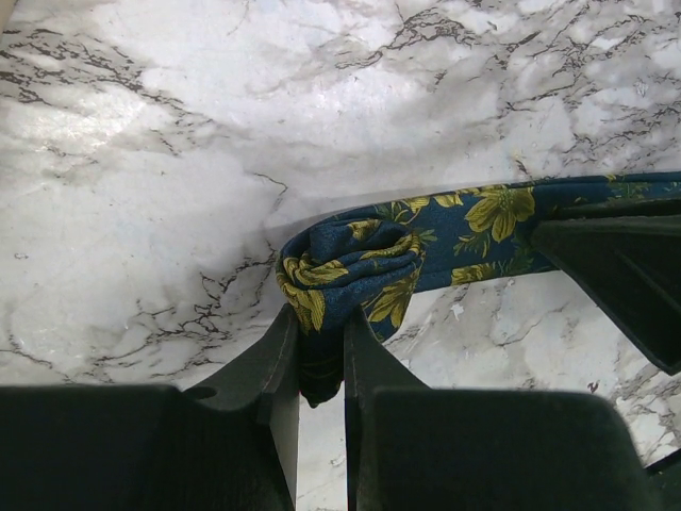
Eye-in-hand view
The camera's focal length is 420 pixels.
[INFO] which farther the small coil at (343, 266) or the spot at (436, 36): spot at (436, 36)
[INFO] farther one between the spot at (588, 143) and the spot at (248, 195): spot at (588, 143)
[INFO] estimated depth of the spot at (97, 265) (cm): 14.6
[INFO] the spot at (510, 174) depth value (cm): 20.6
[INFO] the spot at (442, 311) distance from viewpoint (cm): 20.9
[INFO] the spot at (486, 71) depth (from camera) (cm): 18.8
